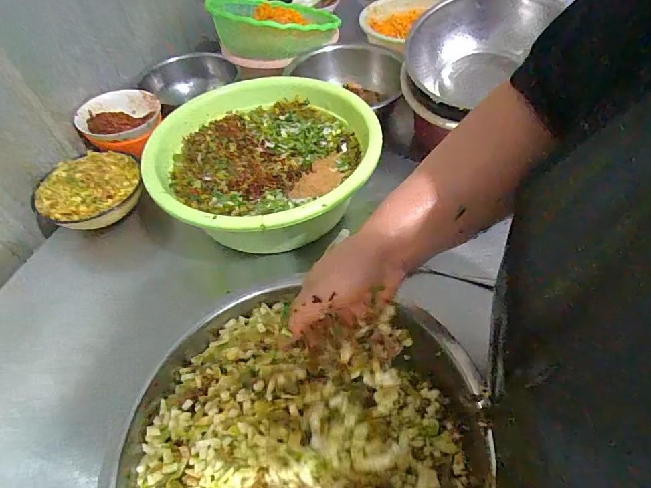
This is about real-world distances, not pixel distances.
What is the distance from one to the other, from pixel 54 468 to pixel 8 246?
0.40m

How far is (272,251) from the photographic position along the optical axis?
23.83 inches

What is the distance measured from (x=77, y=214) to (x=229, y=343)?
36.5cm

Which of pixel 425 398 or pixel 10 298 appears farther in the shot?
pixel 10 298

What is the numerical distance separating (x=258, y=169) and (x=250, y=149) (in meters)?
0.05

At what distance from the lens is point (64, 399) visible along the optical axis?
49.9 cm

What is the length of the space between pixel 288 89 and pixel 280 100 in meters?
0.03

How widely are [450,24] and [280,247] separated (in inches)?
20.30

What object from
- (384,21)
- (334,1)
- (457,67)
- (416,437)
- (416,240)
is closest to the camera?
(416,240)

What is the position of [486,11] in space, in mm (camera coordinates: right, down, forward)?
(290, -420, 699)

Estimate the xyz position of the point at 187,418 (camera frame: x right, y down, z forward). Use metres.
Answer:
(-0.132, 0.168, 0.373)

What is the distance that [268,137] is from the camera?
69.3cm

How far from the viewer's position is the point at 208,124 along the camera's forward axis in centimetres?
70.1

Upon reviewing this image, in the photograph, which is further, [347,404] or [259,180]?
[259,180]

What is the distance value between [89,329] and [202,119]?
38.9 cm

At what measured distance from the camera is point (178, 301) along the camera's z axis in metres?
0.58

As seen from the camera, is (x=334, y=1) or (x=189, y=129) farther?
(x=334, y=1)

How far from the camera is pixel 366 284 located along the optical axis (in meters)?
0.29

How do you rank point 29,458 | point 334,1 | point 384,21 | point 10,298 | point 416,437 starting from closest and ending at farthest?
point 416,437 → point 29,458 → point 10,298 → point 384,21 → point 334,1

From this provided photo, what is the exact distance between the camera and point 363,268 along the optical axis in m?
0.29

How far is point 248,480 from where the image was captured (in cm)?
30.9

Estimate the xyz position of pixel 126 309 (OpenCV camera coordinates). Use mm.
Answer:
(-303, 100, 590)

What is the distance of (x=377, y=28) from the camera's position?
3.094ft
